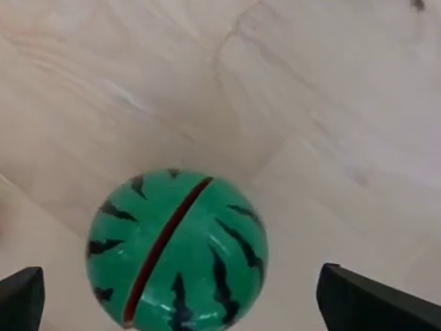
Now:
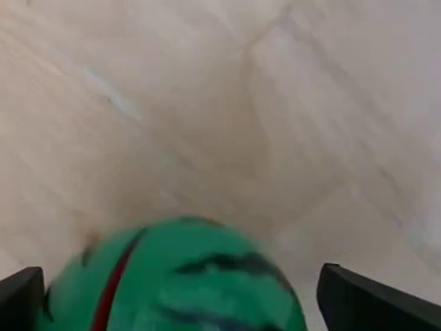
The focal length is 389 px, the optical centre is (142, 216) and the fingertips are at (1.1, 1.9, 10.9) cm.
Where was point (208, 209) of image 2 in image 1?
[204, 166]
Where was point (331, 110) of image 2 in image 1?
[276, 85]
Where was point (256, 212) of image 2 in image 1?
[235, 164]
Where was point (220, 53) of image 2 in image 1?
[197, 58]
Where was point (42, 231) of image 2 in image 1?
[88, 201]
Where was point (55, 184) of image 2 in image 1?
[93, 164]
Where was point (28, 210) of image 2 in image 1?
[76, 188]
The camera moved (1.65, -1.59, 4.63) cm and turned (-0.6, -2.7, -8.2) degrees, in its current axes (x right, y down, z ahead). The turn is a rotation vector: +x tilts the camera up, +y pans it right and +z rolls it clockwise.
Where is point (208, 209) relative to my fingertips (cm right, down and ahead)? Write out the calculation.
In image 1: (204, 166)
Lens distortion: small
With the camera's turn undone = (204, 166) rotated by (0.6, 2.7, 8.2) degrees = (230, 172)
Shift in y = 172 − 209 = -37 px
Pixels from centre = 172 − 216 = -44 px
Depth = (focal length × move down − pixels from centre × move ahead) ÷ shift = (389 × (-1.59) − (-44) × 4.63) ÷ (-37) = (-618.51 − (-203.72)) ÷ (-37) = -414.79 ÷ (-37) = 11.2 cm
Right of the camera = (x − centre x) × depth ÷ focal length = (208 − 142) × 11.2 ÷ 389 = 1.9 cm
Down from the camera = (y − centre y) × depth ÷ focal length = (209 − 216) × 11.2 ÷ 389 = -0.2 cm
From the fingertips = (right, down, depth) − fingertips = (1.9, -0.2, 11.2) − (1.1, 1.9, 10.9) = (0.8, -2.1, 0.3) cm
Between the fingers? no
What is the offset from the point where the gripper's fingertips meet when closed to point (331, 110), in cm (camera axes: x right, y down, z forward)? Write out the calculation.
In image 1: (276, 85)
Lens distortion: small
With the camera's turn undone = (276, 85) rotated by (0.6, 2.7, 8.2) degrees = (315, 100)
Shift in x = 315 − 331 = -16 px
Pixels from centre = 315 − 142 = 173 px
Depth = (focal length × move right − pixels from centre × move ahead) ÷ shift = (389 × 1.65 − 173 × 4.63) ÷ (-16) = (641.85 − 800.99) ÷ (-16) = -159.14 ÷ (-16) = 9.9 cm
Right of the camera = (x − centre x) × depth ÷ focal length = (331 − 142) × 9.9 ÷ 389 = 4.8 cm
Down from the camera = (y − centre y) × depth ÷ focal length = (110 − 216) × 9.9 ÷ 389 = -2.7 cm
From the fingertips = (right, down, depth) − fingertips = (4.8, -2.7, 9.9) − (1.1, 1.9, 10.9) = (3.7, -4.6, -1.0) cm
Between the fingers? no
